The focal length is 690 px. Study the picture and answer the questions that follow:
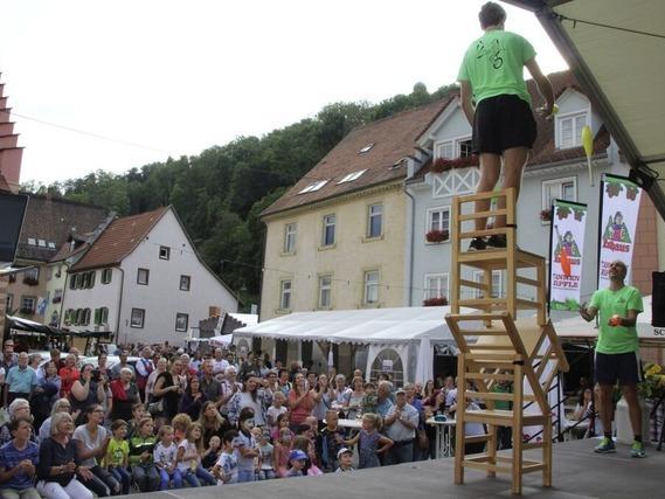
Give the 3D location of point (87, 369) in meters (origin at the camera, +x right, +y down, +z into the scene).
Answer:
(-3.74, 1.84, 10.47)

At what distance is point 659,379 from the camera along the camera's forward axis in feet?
26.3

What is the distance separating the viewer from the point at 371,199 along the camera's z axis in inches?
1103

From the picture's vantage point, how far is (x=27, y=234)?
52639mm

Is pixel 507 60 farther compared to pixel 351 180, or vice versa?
pixel 351 180

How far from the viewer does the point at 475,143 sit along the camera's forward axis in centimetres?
487

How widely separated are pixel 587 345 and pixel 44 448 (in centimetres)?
1275

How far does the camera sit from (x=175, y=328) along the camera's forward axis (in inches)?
1723

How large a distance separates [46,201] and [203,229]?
529 inches

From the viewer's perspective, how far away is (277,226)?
33.2 m

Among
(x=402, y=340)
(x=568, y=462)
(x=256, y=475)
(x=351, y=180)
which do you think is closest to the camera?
(x=568, y=462)

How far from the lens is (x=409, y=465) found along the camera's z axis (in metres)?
5.14

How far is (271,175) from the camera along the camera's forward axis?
182 feet

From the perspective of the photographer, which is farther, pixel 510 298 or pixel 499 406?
pixel 499 406

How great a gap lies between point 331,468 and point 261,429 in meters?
1.73

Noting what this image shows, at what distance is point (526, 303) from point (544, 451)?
97cm

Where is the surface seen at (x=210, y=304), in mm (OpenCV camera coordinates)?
(-8062, 3641, 45683)

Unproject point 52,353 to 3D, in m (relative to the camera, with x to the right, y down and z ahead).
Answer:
(-5.47, 2.03, 13.37)

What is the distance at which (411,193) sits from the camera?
85.7 ft

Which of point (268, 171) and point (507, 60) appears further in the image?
point (268, 171)

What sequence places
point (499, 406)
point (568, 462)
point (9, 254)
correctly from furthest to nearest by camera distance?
point (499, 406), point (568, 462), point (9, 254)

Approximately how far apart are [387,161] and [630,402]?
76.5 ft

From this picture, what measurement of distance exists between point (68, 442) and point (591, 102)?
652 cm
